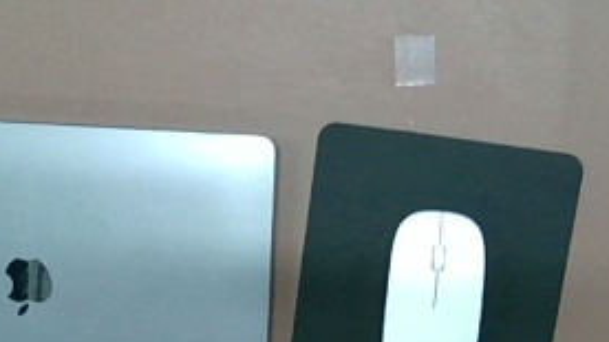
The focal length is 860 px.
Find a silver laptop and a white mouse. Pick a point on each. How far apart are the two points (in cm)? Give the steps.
Silver laptop: pixel (25, 283), depth ≈ 54.1 cm
White mouse: pixel (435, 254), depth ≈ 53.2 cm
Difference across the image ≈ 25.9 cm
Depth difference = 54.1 − 53.2 = 0.9 cm
Distance = √(difference across the image² + depth difference²) = √(25.9² + 0.9²) = 25.9 cm
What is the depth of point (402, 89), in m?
0.52
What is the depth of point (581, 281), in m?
0.53
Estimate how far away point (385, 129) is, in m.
0.52
